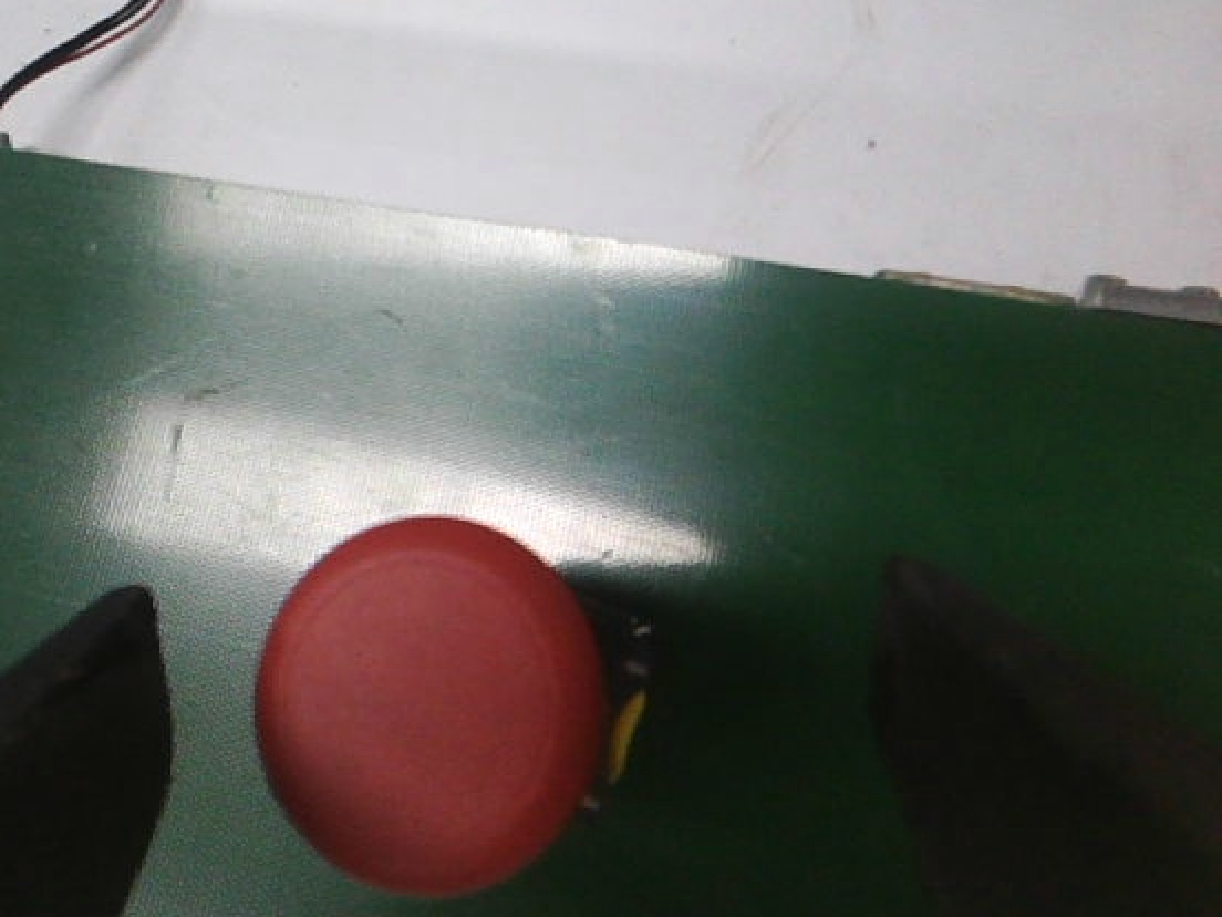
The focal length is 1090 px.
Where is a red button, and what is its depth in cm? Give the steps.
Position in the image: (432, 705)
Edge pixels: (304, 833), (560, 578)
Span in pixels = sqrt((560 - 304)^2 + (833 - 578)^2) = 361 px
Physical span: about 3.5 cm
Depth = focal length * physical span / span in pixels = 1090 * 3.5 / 361 = 10.6 cm
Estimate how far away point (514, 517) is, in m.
0.191
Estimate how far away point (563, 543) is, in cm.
18.9
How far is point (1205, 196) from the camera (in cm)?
25.4
